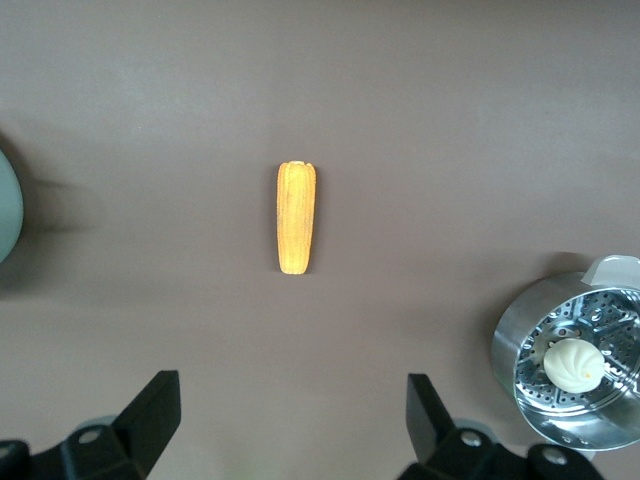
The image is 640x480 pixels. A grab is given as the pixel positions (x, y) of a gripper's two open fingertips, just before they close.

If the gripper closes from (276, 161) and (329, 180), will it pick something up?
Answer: No

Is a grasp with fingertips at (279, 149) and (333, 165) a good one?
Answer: No

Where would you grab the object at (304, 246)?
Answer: [[272, 217], [320, 219]]

